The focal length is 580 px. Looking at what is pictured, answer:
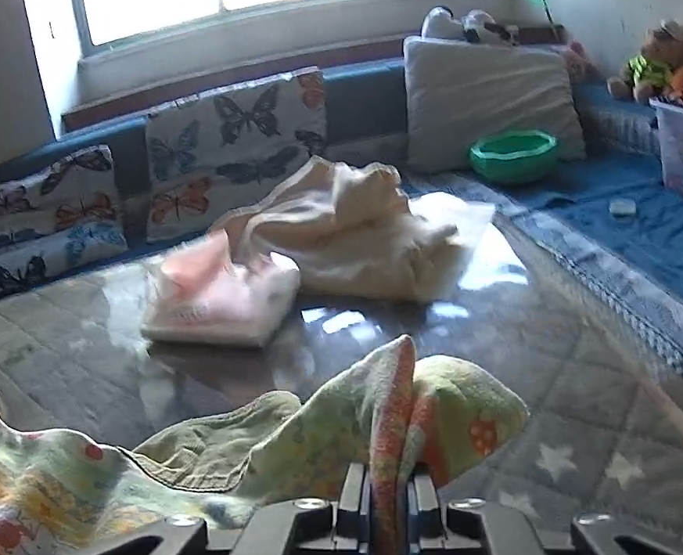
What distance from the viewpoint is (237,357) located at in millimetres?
421

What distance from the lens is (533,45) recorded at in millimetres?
2198

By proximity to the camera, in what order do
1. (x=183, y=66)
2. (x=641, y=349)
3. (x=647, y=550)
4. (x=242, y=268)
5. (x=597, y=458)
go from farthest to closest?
(x=183, y=66) > (x=242, y=268) > (x=641, y=349) > (x=597, y=458) > (x=647, y=550)

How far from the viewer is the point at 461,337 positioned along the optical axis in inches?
15.36

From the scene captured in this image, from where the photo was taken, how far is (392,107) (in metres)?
1.95

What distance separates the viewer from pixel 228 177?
5.986 feet

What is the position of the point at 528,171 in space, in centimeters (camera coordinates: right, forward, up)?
(52.2, 156.2, 30.6)

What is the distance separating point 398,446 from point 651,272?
106.5 cm

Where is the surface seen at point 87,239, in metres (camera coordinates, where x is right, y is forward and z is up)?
(-0.809, 1.718, 0.134)

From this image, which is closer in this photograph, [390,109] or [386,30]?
[390,109]

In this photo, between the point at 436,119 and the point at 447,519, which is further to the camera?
the point at 436,119

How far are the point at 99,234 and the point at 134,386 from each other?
1.49 metres

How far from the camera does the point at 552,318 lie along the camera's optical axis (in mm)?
391

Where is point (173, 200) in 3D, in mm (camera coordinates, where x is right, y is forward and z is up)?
(-547, 1823, 257)

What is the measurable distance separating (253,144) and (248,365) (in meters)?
1.53

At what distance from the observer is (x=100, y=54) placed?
7.834ft

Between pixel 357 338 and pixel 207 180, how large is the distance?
152.4 cm

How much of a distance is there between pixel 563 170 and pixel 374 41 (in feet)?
3.52

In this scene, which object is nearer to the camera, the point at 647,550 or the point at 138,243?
the point at 647,550

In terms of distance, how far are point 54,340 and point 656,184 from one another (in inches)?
59.45

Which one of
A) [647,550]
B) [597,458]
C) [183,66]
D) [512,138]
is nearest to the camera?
[647,550]

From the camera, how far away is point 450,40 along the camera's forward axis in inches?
77.41

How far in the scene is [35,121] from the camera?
190.8 centimetres
